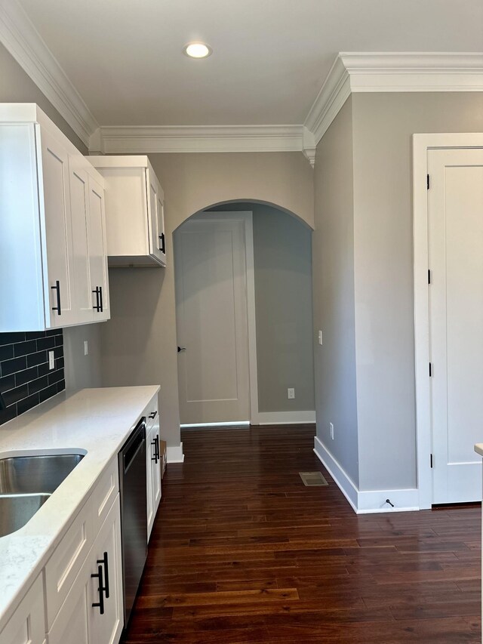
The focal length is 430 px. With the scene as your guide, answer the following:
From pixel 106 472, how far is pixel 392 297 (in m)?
2.03

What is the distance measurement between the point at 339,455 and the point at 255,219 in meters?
2.78

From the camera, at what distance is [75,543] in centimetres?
124

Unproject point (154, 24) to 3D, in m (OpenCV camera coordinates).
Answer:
(-0.45, -1.53, 2.23)

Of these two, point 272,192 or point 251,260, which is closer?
point 272,192

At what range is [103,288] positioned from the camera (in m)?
2.62

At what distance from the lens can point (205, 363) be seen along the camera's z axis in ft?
16.1

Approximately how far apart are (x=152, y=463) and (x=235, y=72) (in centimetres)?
246

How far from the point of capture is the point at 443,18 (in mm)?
2262

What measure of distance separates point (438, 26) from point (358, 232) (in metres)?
1.15

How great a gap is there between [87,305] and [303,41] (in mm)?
1893

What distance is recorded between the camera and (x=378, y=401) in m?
2.80

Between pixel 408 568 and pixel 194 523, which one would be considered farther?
pixel 194 523

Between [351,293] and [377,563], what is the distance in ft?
5.13

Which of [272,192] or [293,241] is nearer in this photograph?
[272,192]

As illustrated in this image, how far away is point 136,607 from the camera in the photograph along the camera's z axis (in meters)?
1.99

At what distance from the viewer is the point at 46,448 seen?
1.66m

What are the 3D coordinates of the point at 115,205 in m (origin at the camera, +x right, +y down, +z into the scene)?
(-0.83, -0.76, 2.84)

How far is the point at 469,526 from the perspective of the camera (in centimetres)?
261

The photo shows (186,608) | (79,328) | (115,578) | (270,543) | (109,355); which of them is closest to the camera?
(115,578)

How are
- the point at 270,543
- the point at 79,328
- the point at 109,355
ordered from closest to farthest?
the point at 270,543 → the point at 79,328 → the point at 109,355

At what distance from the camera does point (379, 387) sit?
2797 millimetres

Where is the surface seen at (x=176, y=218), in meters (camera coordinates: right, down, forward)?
(-0.56, -0.89, 3.71)
